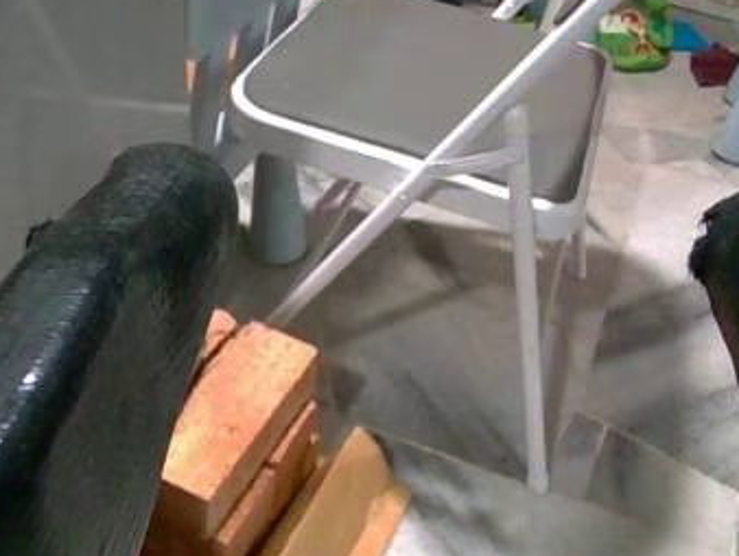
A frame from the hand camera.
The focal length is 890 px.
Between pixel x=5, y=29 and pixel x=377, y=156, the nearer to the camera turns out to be pixel x=5, y=29.
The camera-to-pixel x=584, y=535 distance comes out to 100.3 cm.
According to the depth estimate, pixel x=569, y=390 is 115.4 cm from the camera.
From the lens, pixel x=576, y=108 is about 93.9 cm away.
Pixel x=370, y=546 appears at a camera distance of 96.8 cm.
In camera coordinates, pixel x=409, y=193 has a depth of 83.6 cm.
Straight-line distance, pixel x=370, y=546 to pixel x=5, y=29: 68.1 cm.
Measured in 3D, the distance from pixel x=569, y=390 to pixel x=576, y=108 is 39.3 cm.
